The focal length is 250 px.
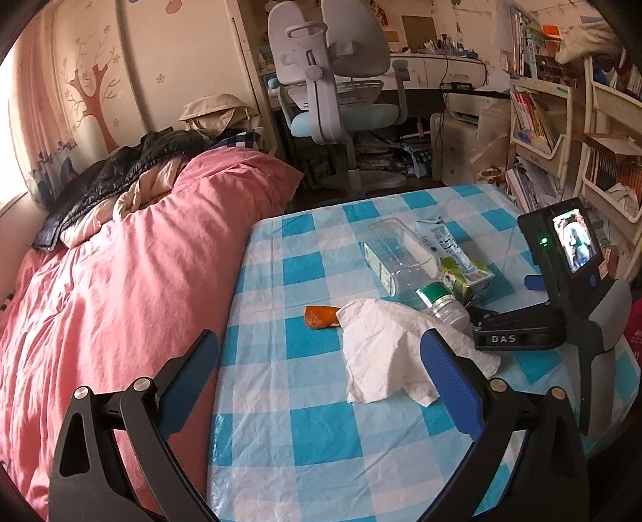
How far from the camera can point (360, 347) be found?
0.733 feet

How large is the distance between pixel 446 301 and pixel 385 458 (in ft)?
0.487

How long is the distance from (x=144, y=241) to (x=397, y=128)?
1.651 meters

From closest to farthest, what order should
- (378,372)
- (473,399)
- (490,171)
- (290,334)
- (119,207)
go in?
(473,399) → (378,372) → (290,334) → (119,207) → (490,171)

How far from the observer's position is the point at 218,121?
922mm

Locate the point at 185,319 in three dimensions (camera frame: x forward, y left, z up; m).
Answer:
(0.260, 0.159, -0.068)

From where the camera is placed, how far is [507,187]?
83.2 centimetres

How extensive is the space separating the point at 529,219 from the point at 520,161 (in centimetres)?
98.6

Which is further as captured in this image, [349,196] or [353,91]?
[349,196]

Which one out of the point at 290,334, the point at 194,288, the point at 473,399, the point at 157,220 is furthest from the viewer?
the point at 157,220

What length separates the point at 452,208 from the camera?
1.277 feet

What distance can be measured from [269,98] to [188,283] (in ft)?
3.547

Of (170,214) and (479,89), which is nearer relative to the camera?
(170,214)

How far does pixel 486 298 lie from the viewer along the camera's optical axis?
0.247m

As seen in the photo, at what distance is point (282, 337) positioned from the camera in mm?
267

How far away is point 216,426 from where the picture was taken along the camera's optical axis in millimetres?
189

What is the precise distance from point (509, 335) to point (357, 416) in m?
0.145

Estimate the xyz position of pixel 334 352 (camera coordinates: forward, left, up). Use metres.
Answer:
(0.243, -0.014, -0.092)

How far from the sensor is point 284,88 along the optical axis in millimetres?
801

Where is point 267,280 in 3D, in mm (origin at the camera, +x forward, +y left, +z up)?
(341, 73, -27)

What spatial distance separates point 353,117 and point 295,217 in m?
0.447

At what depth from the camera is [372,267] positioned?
0.308m

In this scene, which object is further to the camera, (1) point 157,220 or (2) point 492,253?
(1) point 157,220
